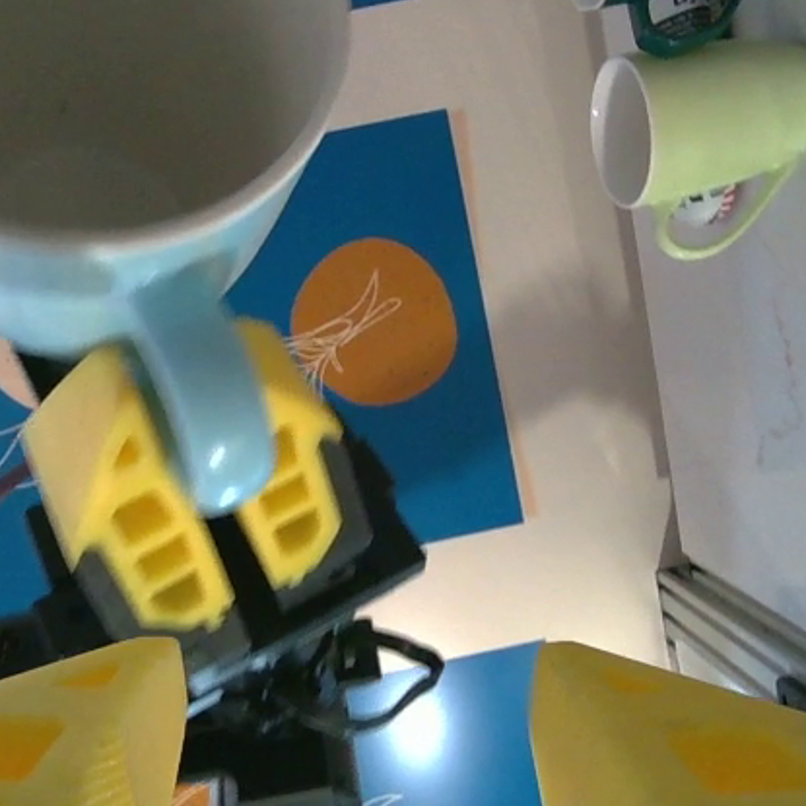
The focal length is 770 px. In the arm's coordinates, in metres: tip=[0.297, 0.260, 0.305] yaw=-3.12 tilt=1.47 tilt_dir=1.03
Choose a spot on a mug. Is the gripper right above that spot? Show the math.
Mug: at (725, 115)
Spot straight below the gripper: right of the picture
Offset right in the picture ~ -0.174 m
Offset up in the picture ~ -0.279 m
Picture right, in the arm's axes = (cos(yaw), sin(yaw)) = (cos(-3.12), sin(-3.12)) = (-1.000, -0.022)
Picture up, in the arm's axes = (-sin(yaw), cos(yaw)) = (0.022, -1.000)
Move = offset right * picture right + offset up * picture up = -0.174 * (-1.000, -0.022) + (-0.279) * (0.022, -1.000) = (0.168, 0.283) m
New position = tip + move = (0.297, 0.260) + (0.168, 0.283) = (0.465, 0.543) m
Length of the move = sqrt(0.168**2 + 0.283**2) = 0.329 m
Lined up (within 0.02 m)? 0.329 >= 0.02, so no
